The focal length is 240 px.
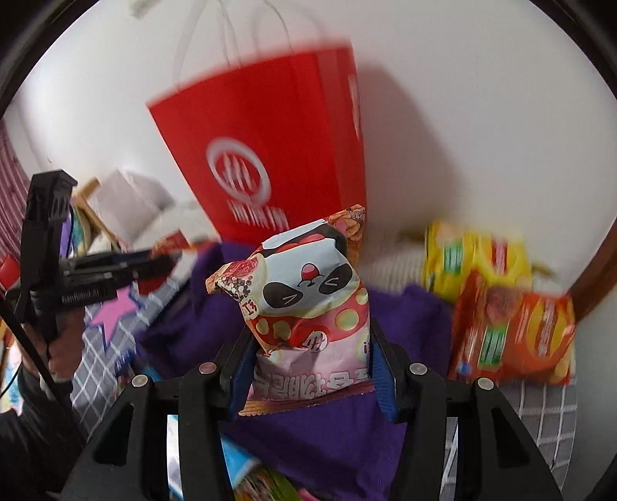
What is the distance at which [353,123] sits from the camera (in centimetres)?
22.7

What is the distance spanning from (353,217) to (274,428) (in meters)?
0.218

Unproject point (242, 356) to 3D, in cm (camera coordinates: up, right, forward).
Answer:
(-3.5, -2.6, 8.0)

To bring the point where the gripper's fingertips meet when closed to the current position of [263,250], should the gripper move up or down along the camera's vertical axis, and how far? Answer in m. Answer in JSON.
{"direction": "up", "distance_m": 0.041}

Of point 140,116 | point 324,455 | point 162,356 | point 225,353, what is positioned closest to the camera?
point 225,353

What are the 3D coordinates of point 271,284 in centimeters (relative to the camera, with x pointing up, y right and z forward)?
(-0.8, -1.5, 8.4)

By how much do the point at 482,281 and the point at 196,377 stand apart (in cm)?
26.8

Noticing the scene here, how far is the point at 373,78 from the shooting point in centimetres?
20.7

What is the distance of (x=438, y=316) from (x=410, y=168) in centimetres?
19.1

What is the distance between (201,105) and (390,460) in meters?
0.367

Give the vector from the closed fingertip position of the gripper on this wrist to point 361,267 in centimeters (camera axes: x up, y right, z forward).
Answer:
(2.8, 6.6, 20.3)

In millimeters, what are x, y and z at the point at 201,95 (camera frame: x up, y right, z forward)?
(160, -108, 169)

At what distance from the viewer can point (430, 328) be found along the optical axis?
21.2 centimetres

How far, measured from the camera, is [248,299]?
0.275ft

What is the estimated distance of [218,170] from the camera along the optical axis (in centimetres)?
25.0

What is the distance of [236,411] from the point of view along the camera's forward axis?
0.063m

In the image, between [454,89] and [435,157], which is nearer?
[454,89]

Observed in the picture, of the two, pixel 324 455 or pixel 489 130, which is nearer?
pixel 324 455

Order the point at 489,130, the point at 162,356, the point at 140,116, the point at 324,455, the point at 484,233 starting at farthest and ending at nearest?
1. the point at 140,116
2. the point at 484,233
3. the point at 162,356
4. the point at 489,130
5. the point at 324,455

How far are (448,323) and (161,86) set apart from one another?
57.2 cm

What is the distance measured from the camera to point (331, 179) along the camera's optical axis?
0.210 metres

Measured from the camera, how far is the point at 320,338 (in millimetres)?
90

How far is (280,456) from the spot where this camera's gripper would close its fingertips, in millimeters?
142

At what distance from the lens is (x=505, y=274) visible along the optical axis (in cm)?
22.7

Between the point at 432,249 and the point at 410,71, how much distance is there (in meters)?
0.217

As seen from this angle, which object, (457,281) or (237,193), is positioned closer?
(457,281)

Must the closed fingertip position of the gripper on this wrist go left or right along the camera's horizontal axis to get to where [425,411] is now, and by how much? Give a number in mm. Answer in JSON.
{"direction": "right", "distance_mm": 30}
